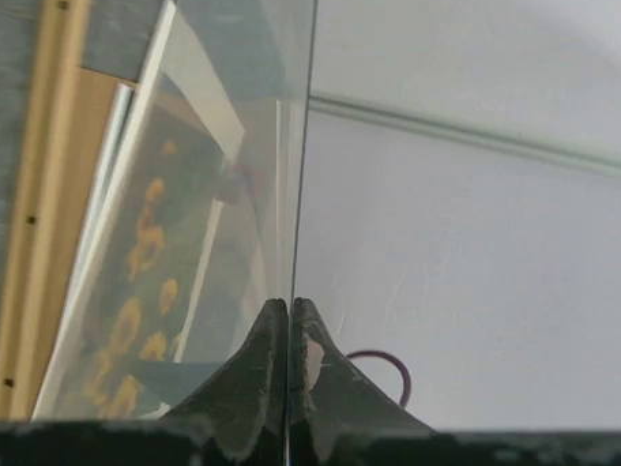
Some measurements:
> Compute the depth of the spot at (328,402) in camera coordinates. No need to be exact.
8 cm.
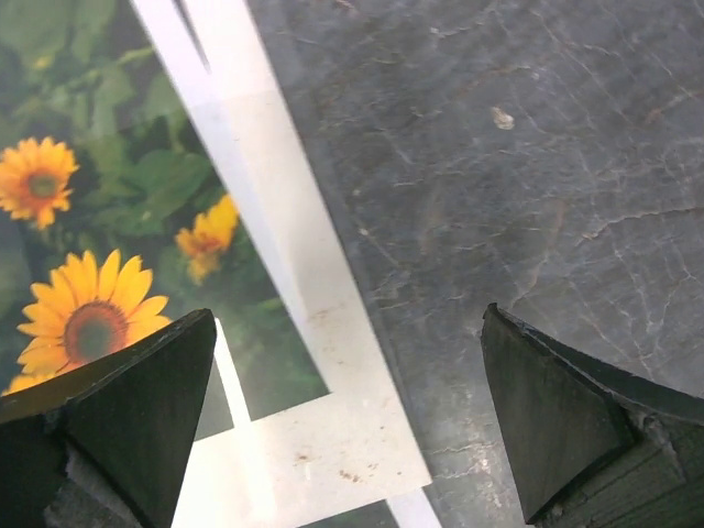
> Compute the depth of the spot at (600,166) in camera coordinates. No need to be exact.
18 cm.
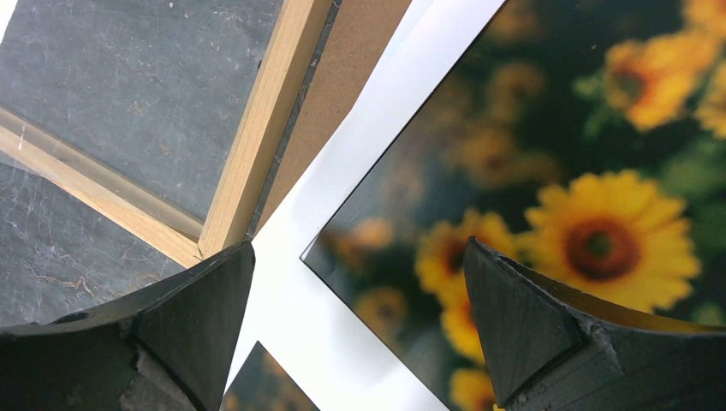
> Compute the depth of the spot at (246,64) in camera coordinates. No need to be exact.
19 cm.
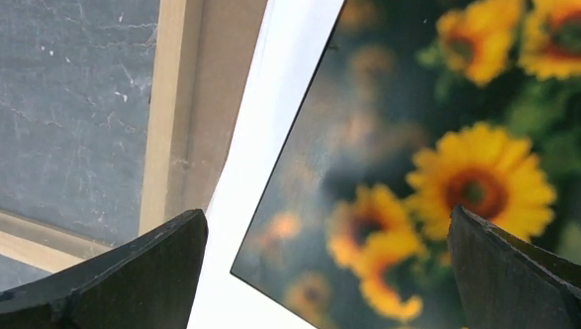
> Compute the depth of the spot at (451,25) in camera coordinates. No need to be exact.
17 cm.
